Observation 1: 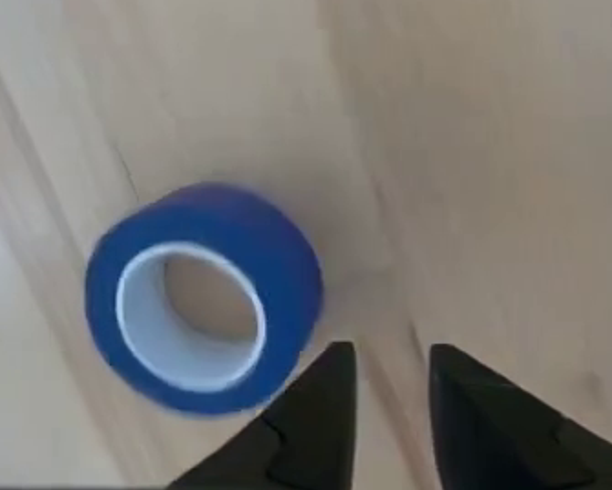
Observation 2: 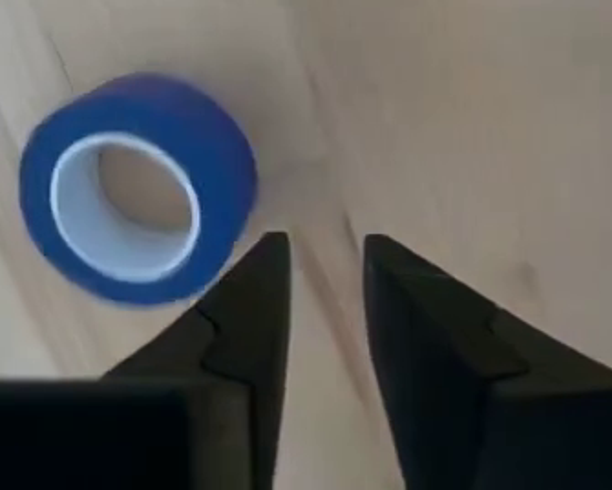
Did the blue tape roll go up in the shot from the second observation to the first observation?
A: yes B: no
B
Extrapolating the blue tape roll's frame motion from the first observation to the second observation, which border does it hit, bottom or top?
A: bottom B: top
B
